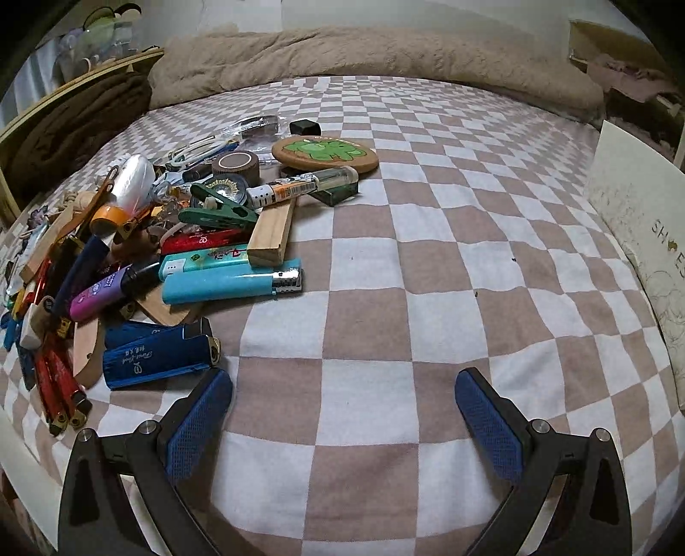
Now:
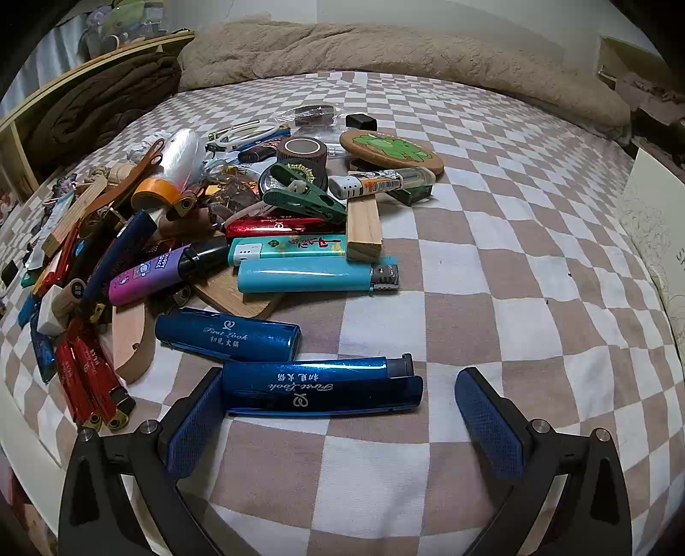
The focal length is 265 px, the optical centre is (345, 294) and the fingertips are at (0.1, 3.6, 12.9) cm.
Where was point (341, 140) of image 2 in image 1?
[272, 149]
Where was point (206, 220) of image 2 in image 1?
[147, 240]
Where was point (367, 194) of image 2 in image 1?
[280, 201]
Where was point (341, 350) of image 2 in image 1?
[242, 352]
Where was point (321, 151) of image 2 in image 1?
[251, 163]
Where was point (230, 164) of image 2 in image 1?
[175, 184]
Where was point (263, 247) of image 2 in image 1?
[186, 262]
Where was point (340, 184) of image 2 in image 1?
[252, 194]
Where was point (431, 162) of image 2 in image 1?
[363, 159]
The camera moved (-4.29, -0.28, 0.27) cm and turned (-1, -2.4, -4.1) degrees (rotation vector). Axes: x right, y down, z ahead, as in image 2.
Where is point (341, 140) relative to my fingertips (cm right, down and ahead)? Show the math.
In image 1: (272, 149)
Lens distortion: too large to triangulate
Depth by eye: about 20.0 cm
Right of the camera: about -0.4 cm
Down from the camera: about -13.2 cm
Offset = (right, down, depth) - fingertips = (-0.4, -13.2, 20.0) - (0.1, 3.6, 12.9) = (-0.5, -16.8, 7.1) cm
Is that point where the fingertips would close? no
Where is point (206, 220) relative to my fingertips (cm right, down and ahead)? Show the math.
In image 1: (147, 240)
Lens distortion: too large to triangulate
Depth by eye: about 15.3 cm
Right of the camera: about -9.2 cm
Down from the camera: about -4.9 cm
Offset = (right, down, depth) - fingertips = (-9.2, -4.9, 15.3) - (0.1, 3.6, 12.9) = (-9.3, -8.5, 2.4) cm
Is that point where the fingertips would close? no
